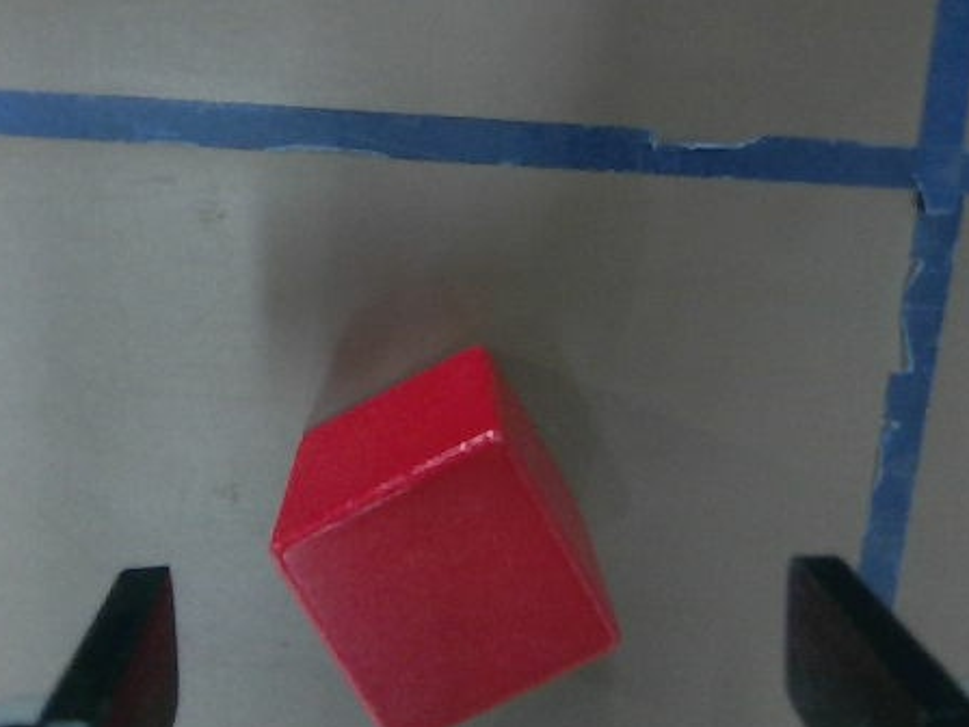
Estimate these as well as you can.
The red block sideways from the fingers: how far? -> left 6 mm
Tell me the along-axis distance from the gripper's tips to the red block. -> 19 mm
